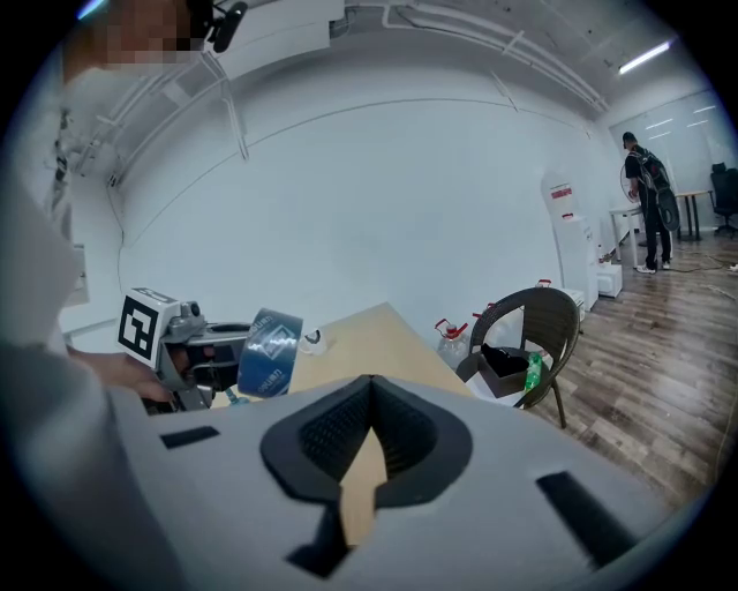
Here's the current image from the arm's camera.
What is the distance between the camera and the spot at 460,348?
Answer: The depth is 91.4 cm.
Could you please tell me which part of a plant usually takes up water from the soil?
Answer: The roots usually take up water from the soil.
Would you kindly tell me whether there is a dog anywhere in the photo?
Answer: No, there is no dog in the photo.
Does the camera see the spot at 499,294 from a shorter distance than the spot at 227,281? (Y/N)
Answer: N
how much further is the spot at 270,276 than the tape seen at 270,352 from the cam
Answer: Around 87.3 cm, I think.
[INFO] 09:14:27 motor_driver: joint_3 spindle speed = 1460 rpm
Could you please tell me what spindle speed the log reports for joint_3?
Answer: The log reports a spindle speed of 1460 rpm.
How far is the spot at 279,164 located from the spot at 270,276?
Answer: My estimate is 76.5 cm.
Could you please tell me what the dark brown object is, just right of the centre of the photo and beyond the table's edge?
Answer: It is a chair with a rounded back.
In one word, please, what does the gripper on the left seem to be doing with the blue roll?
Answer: Grasping
